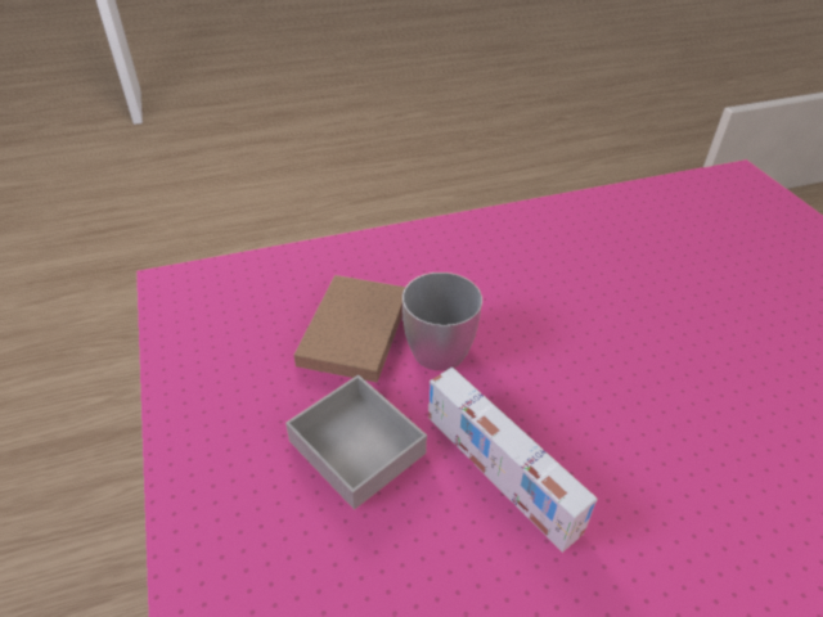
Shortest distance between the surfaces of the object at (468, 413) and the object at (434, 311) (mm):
34
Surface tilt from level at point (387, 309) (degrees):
0
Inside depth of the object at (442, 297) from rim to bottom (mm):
74
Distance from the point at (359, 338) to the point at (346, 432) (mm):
110
